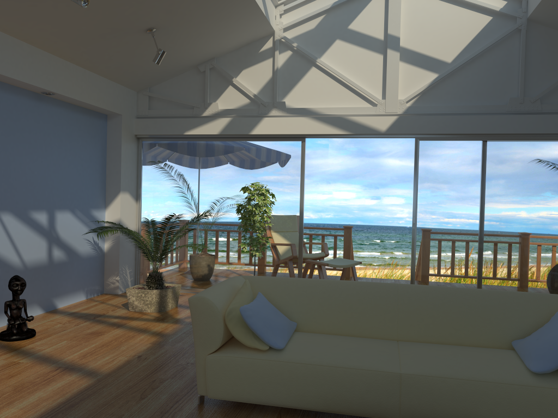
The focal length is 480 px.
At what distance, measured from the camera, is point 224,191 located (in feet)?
19.9

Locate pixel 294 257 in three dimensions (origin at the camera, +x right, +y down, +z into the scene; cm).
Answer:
(19, 59, 589)

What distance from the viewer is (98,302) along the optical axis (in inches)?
214

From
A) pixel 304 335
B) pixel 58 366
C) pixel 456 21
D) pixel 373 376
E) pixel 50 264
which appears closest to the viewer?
pixel 373 376

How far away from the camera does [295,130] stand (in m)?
5.74

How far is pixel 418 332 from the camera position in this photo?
10.2 ft

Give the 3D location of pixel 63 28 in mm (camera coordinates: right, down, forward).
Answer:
(-1900, -1597, 4260)

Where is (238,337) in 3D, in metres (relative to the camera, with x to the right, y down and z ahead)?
(-0.23, 0.74, 2.77)

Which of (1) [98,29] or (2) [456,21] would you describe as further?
(2) [456,21]

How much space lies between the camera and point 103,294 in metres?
5.92

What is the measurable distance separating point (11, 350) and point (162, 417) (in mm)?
1777

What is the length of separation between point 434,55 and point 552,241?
243cm

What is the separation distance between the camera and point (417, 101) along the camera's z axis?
18.2 ft

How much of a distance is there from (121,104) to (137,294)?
2350 millimetres

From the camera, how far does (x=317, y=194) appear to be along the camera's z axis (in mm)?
12237

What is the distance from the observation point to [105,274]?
5.96 m

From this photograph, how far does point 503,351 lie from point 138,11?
403 centimetres

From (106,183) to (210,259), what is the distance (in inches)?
62.3

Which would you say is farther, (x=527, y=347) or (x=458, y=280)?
(x=458, y=280)

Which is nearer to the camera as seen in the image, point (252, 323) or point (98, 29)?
point (252, 323)

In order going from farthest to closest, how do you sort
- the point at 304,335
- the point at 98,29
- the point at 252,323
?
the point at 98,29
the point at 304,335
the point at 252,323

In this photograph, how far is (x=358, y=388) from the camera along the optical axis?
2563 mm

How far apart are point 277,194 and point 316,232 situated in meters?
6.46
